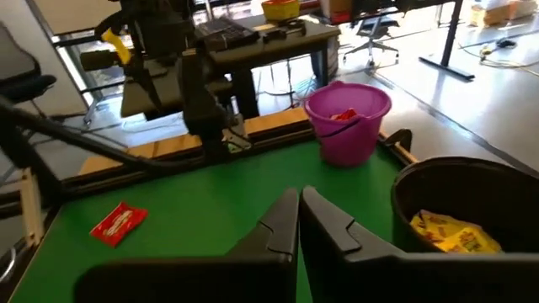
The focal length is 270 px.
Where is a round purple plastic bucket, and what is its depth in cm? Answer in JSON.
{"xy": [347, 137], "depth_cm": 50.2}
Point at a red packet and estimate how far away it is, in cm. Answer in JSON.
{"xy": [126, 217], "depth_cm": 53.2}
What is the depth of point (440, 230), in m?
0.358
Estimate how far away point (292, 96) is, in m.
2.678
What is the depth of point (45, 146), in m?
2.551
